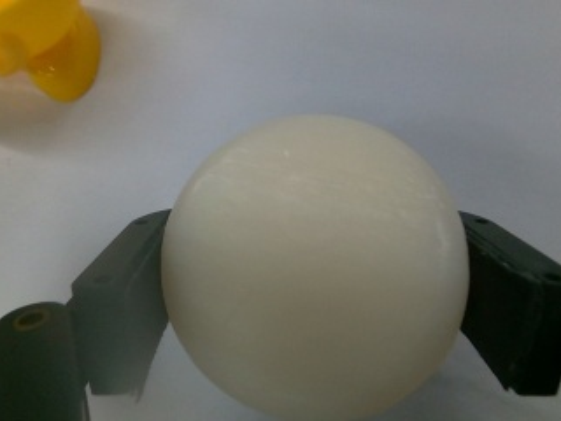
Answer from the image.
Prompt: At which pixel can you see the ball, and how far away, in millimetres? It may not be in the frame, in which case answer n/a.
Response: (316, 267), 69 mm

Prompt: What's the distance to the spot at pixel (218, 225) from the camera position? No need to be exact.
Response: 72 mm

